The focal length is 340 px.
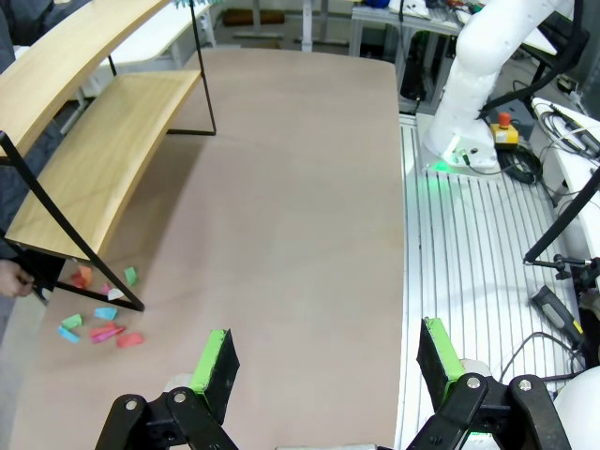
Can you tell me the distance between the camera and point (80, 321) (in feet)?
1.505

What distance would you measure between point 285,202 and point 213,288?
0.651 feet

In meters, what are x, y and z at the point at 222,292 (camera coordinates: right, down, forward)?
(-0.124, 0.093, 0.505)

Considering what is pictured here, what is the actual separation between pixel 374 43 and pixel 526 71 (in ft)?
5.977

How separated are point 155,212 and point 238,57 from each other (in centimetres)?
56.4

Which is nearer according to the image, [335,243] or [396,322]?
[396,322]

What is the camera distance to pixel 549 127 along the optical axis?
2.742 feet

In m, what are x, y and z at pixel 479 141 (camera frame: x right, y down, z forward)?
(0.466, -0.238, 0.802)

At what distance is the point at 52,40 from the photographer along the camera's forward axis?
0.323 meters

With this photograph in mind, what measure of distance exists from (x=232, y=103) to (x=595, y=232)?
0.952 m

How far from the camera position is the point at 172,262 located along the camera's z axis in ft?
1.737

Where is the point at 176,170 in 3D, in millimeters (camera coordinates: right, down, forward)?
(-254, -121, 643)

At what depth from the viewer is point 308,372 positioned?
44.3 centimetres

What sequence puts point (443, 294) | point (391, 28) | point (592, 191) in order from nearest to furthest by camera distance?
point (592, 191)
point (443, 294)
point (391, 28)

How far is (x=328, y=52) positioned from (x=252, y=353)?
297.8 centimetres

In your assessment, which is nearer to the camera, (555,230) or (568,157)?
(555,230)

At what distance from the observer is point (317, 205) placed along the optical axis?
0.598 meters

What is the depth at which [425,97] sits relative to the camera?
208.7cm

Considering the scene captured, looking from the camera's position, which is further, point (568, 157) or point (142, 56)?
point (142, 56)

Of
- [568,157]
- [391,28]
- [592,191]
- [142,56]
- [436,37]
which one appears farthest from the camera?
[391,28]

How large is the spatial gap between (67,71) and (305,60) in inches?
29.06

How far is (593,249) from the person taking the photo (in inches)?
23.41

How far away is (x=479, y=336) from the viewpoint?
60.8 cm
